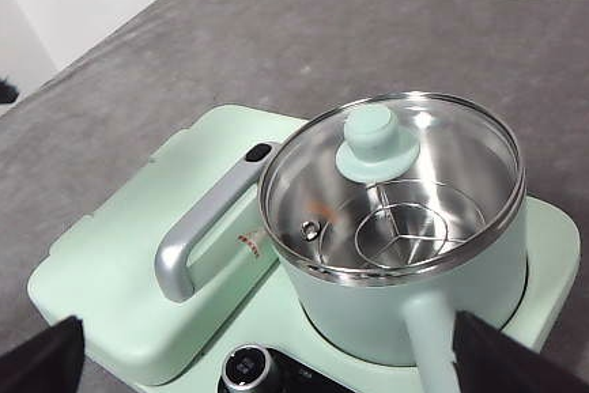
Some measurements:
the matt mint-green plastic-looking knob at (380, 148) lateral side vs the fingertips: right
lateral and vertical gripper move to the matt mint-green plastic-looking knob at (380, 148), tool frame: right: 6.1 centimeters, down: 3.0 centimeters
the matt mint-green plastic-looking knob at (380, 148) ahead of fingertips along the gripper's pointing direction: 21.7 centimeters
